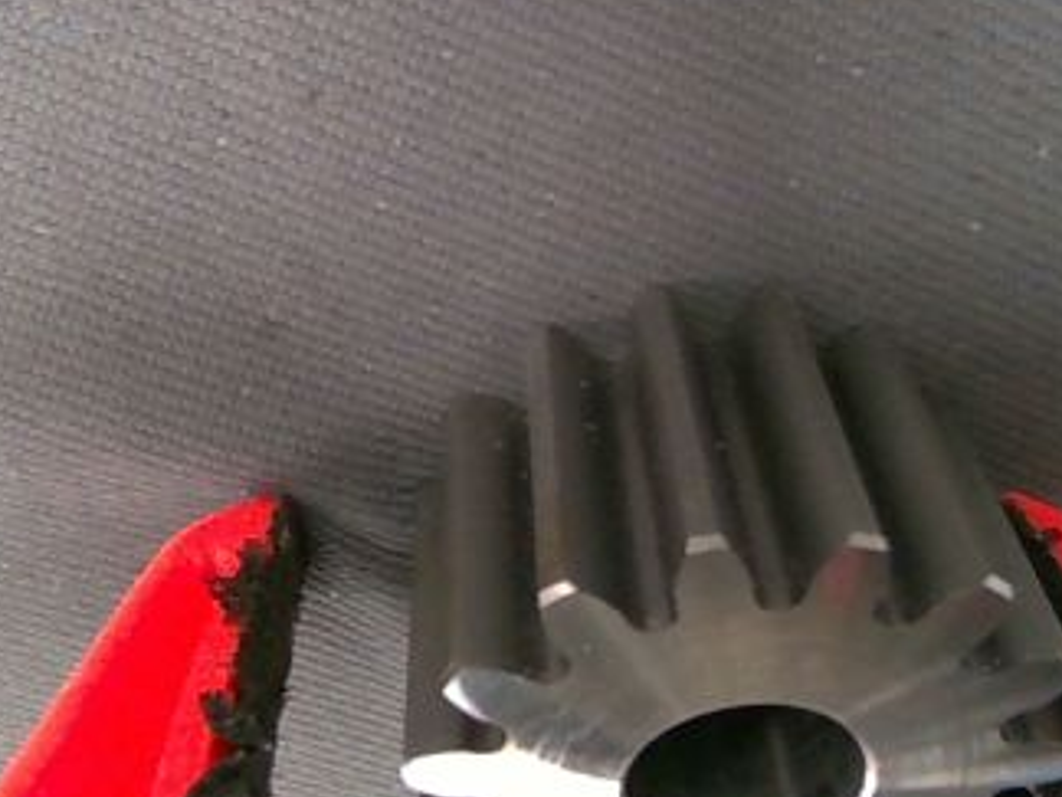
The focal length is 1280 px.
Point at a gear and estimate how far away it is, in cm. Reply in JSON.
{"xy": [739, 634], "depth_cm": 7.1}
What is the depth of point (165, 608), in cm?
8.1
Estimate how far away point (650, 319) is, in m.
0.08
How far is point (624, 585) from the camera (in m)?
0.07
